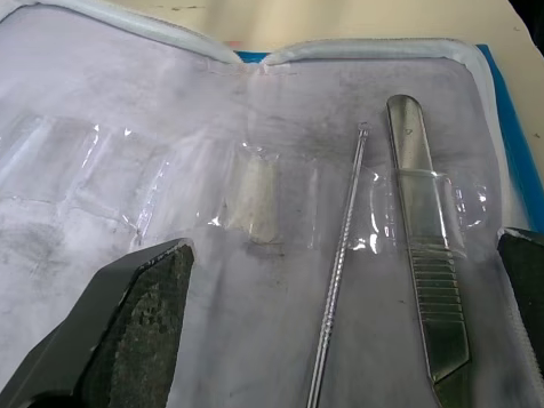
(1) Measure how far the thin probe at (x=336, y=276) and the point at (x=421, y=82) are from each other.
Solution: 82 millimetres
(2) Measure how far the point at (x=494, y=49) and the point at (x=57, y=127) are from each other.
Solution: 154 millimetres
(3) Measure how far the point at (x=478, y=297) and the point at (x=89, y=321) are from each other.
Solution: 75 millimetres
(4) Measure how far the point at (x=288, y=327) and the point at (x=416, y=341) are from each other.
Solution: 26 millimetres
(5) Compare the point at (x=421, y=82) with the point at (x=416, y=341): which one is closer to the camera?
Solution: The point at (x=416, y=341)
